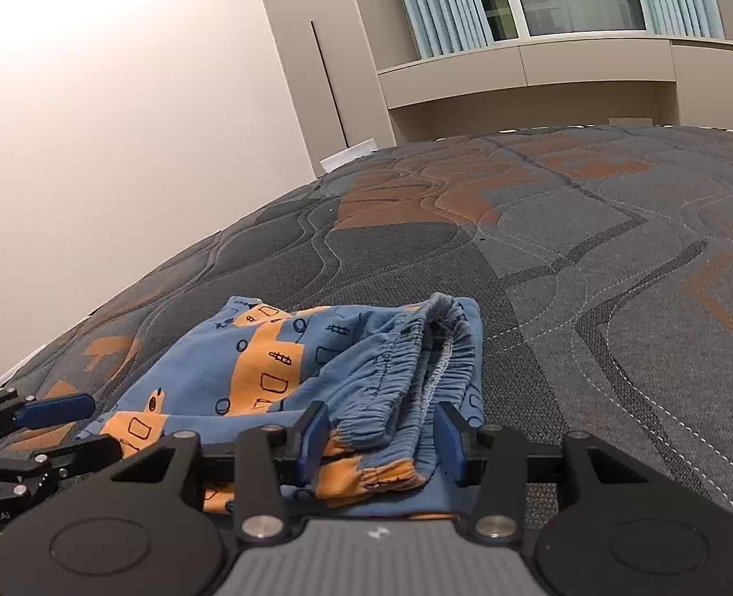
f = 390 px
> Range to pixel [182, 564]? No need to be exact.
4 cm
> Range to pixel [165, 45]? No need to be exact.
138 cm
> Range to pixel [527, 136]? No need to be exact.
104 cm
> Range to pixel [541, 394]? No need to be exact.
20 cm
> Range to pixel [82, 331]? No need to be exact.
56 cm
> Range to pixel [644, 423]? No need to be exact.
16 cm
